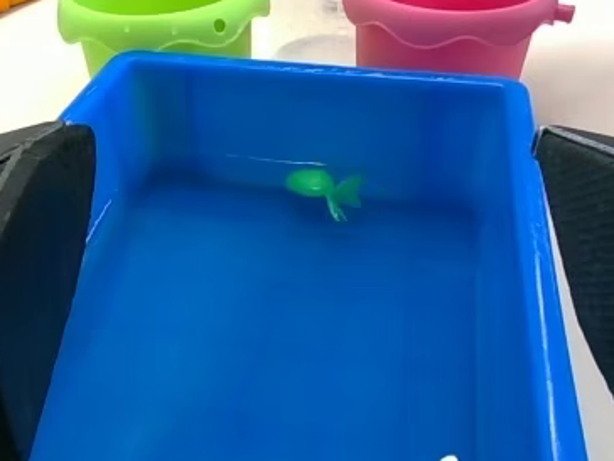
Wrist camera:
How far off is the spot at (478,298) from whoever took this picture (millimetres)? around 266 mm
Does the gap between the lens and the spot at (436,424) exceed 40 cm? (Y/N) N
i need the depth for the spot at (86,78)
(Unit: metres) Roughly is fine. around 0.46 m
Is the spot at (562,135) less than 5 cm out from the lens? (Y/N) N
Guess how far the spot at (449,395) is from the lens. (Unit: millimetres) around 231 mm
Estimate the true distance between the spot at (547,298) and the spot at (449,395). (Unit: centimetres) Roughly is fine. around 6 cm
